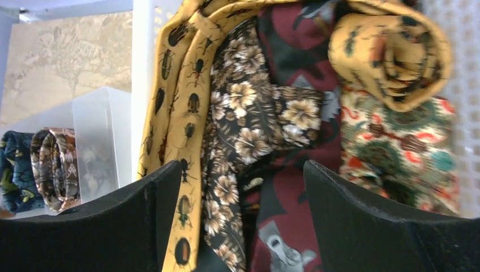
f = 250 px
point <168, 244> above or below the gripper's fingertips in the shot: below
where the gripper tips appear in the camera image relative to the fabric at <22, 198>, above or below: above
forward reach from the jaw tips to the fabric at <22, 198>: 6.6 cm
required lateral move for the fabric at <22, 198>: left
